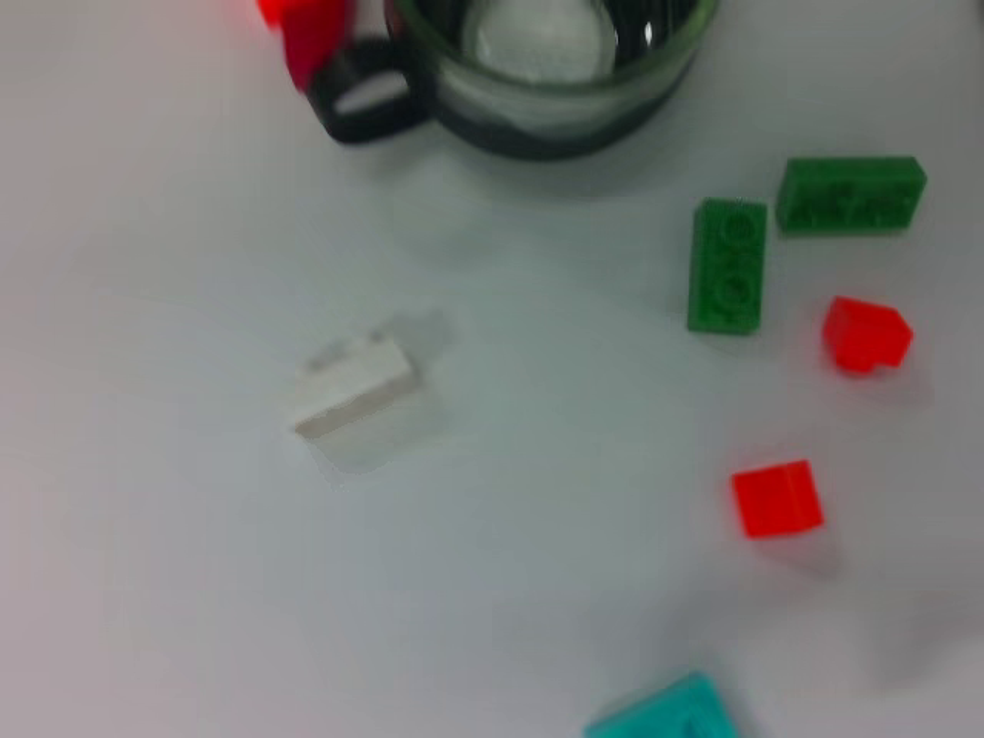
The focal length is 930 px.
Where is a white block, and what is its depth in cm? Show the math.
Position in the image: (352, 388)
Edge pixels: (287, 414), (408, 354)
Size in pixels = sqrt((408 - 287)^2 + (414 - 354)^2) = 135 px
True size: about 3.2 cm
Depth = focal length * true size / size in pixels = 930 * 3.2 / 135 = 22.0 cm
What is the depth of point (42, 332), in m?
0.225
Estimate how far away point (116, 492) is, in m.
0.219
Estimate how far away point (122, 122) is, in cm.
23.5
